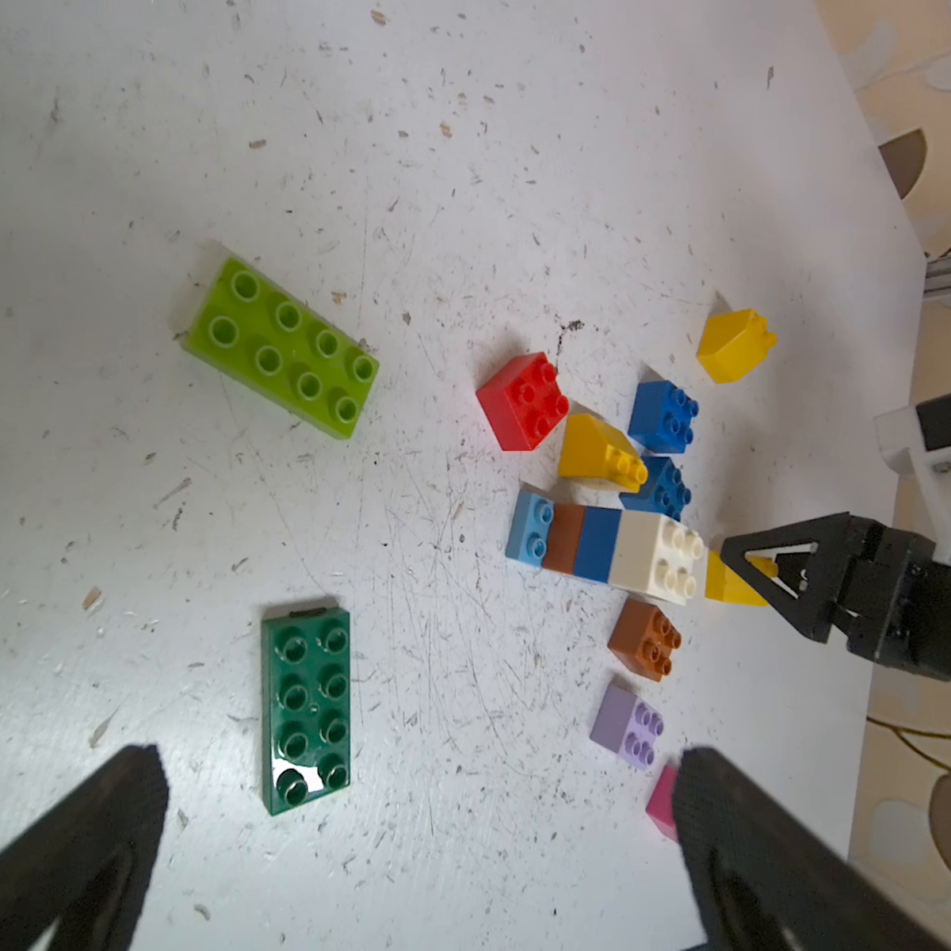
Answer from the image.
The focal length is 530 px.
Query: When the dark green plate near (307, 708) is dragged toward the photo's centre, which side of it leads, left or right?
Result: right
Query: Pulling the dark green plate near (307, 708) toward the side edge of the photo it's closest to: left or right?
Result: left
